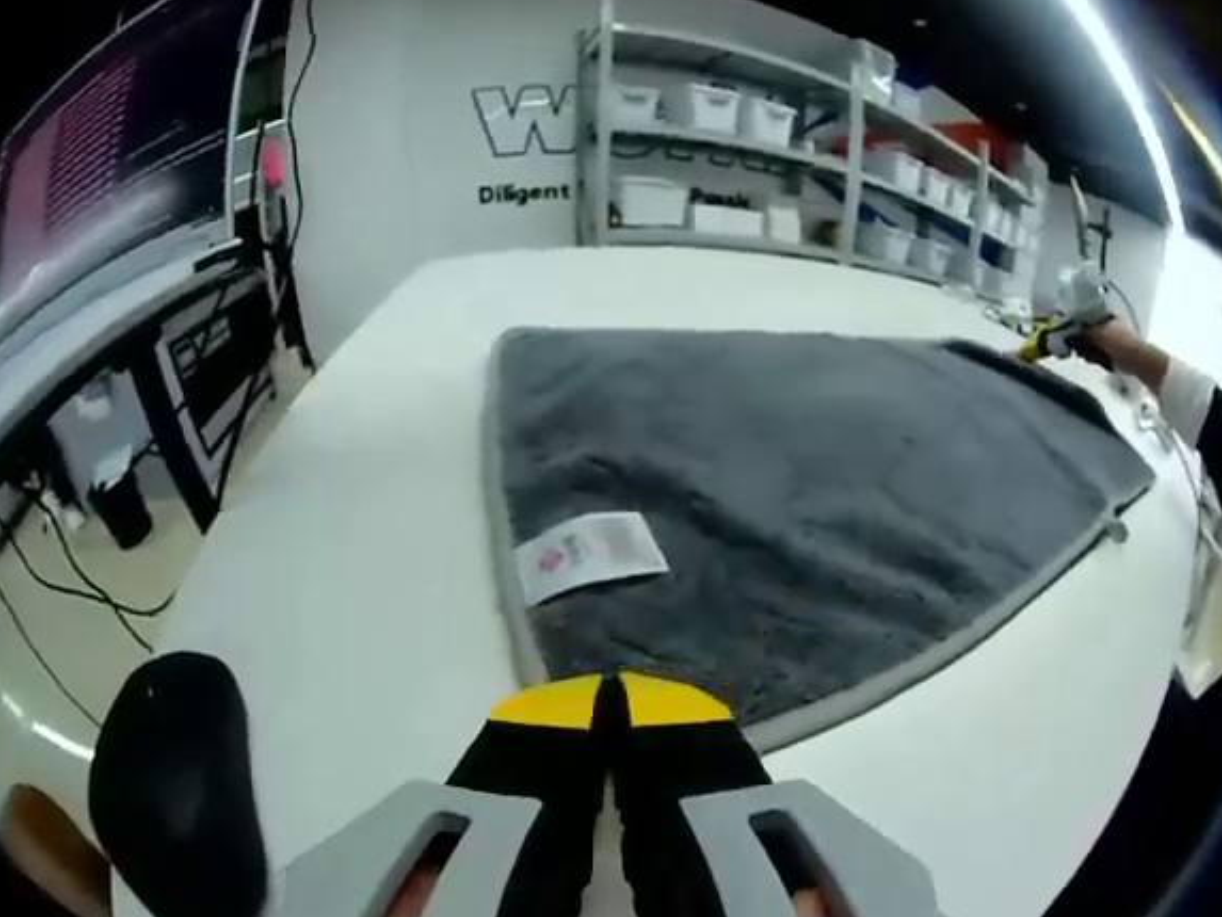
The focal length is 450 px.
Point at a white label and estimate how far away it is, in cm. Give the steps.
Position in the image: (596, 547)
Opposite edges: (519, 570), (651, 537)
Size in pixels = sqrt((651 - 519)^2 + (570 - 537)^2) = 136 px
Actual size ≈ 5.1 cm
Distance = focal length * actual size / size in pixels = 450 * 5.1 / 136 = 16.9 cm
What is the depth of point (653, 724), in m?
0.083
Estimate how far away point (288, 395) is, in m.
2.150
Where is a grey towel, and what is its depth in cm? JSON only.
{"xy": [856, 504], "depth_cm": 18.9}
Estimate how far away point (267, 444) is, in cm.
24.2
